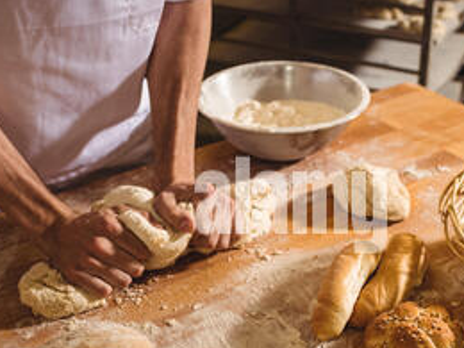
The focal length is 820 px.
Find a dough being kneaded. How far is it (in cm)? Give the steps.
Pixel: (134, 220)
Endpoints: (31, 307), (188, 204)
Size in the image = sqrt((188 - 31)^2 + (307 - 204)^2) = 188 px
Actual size: about 26.0 cm
Depth = focal length * actual size / size in the image = 820 * 26.0 / 188 = 113.4 cm
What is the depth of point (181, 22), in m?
1.359
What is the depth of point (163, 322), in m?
1.120
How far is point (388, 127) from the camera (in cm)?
155.7
